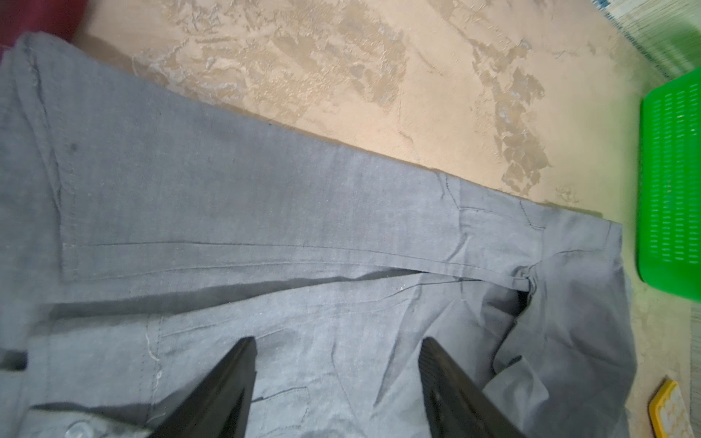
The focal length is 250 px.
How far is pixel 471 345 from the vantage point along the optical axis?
0.761 feet

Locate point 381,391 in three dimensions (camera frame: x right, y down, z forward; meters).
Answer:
(0.035, 0.130, 0.189)

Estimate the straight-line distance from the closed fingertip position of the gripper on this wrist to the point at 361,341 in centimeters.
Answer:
10.9

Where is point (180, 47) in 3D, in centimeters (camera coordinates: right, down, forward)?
(-10.6, -10.5, 16.8)

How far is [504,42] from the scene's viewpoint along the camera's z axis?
11.51 inches

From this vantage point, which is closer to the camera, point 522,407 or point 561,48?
point 522,407

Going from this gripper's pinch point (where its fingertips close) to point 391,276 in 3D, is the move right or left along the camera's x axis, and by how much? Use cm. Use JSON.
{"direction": "right", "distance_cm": 4.7}

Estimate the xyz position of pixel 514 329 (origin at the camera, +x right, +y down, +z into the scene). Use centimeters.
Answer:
(17.2, 10.7, 23.6)

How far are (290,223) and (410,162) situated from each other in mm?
127

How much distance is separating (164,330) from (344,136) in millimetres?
174

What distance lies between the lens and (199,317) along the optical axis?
0.470 ft

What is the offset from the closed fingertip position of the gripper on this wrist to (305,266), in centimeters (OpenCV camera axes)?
(-2.3, -1.3, 9.0)

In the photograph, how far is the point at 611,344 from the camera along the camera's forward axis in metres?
0.273

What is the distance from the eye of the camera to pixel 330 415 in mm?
177

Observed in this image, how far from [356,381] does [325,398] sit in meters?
0.025

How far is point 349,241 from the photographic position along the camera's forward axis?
197 millimetres

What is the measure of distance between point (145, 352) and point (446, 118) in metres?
0.294

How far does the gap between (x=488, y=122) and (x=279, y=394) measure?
0.314m

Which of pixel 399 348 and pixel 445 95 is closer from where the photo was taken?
pixel 399 348

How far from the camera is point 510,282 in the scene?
9.31 inches

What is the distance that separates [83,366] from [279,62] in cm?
21.0

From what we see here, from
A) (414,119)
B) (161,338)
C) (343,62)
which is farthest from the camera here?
(414,119)

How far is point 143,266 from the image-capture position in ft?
0.459

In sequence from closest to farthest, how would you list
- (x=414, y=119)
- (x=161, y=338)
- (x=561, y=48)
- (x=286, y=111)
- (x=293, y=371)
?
(x=161, y=338)
(x=293, y=371)
(x=286, y=111)
(x=414, y=119)
(x=561, y=48)

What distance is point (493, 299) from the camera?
24.0 cm

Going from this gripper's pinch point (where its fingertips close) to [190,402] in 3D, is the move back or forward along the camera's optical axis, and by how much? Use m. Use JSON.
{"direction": "back", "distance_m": 0.030}

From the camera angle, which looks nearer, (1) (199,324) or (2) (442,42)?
(1) (199,324)
